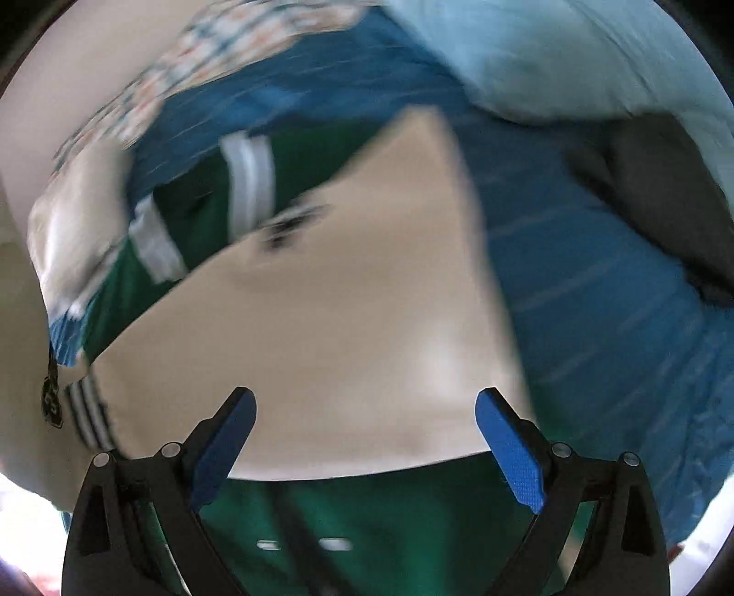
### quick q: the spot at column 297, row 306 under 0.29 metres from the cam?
Yes

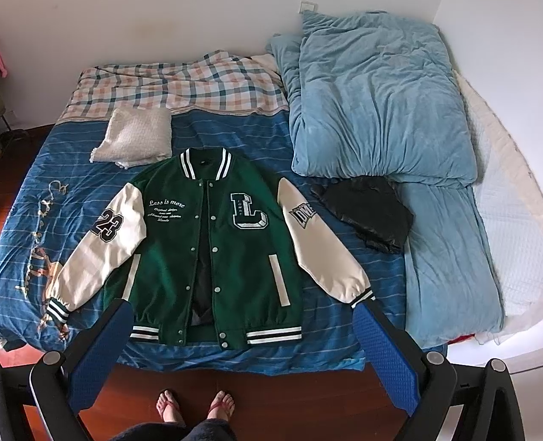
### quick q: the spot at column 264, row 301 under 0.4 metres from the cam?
No

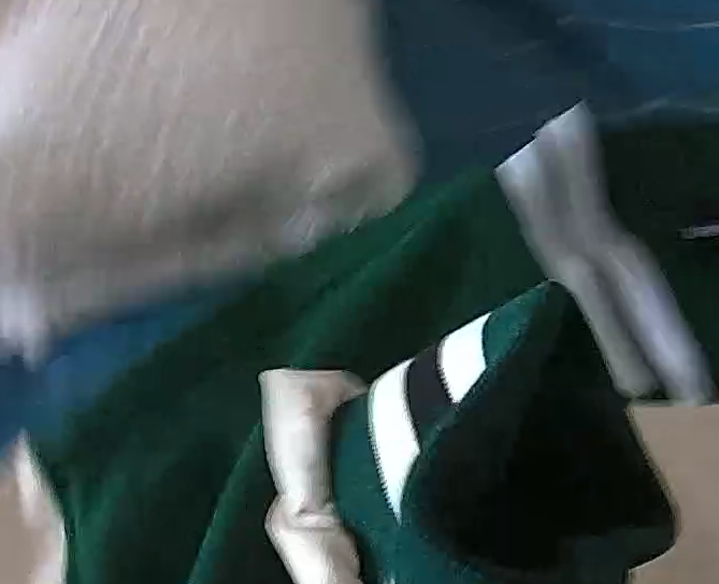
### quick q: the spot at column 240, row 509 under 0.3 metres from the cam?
Yes

